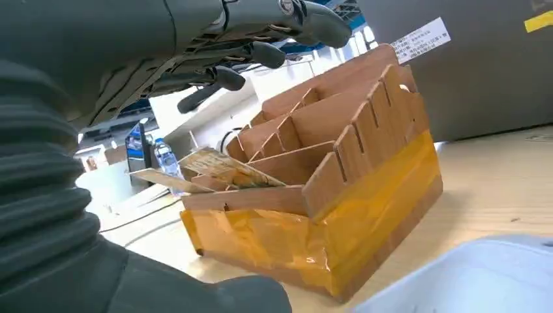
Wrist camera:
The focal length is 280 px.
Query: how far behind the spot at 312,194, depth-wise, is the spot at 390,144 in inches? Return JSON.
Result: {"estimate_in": 1.9}
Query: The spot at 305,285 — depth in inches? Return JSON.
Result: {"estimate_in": 6.9}
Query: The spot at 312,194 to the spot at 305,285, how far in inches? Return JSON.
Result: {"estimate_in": 2.6}
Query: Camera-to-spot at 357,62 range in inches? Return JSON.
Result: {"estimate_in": 10.0}
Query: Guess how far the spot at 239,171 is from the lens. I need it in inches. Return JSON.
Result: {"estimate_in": 6.6}
